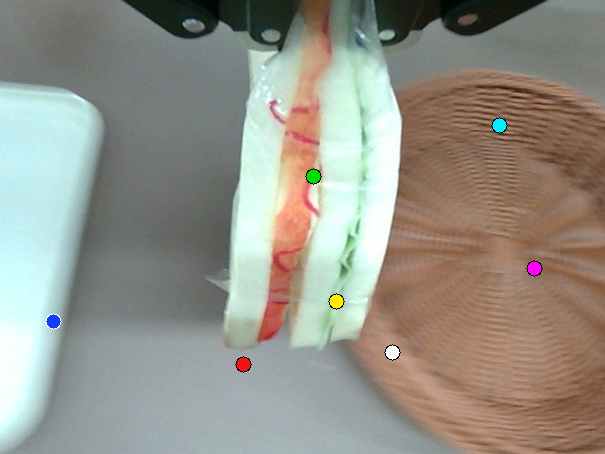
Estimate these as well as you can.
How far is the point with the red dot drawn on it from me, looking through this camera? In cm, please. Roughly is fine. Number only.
32
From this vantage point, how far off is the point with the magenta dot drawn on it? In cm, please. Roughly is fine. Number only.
37
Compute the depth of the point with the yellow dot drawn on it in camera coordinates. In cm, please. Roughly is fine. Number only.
15
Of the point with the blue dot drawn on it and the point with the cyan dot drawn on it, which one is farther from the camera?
point with the cyan dot drawn on it
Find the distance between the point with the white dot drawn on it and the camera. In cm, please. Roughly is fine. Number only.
29
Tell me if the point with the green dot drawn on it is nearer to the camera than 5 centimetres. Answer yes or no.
No.
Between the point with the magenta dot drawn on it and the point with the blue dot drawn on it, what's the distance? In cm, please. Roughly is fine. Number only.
37
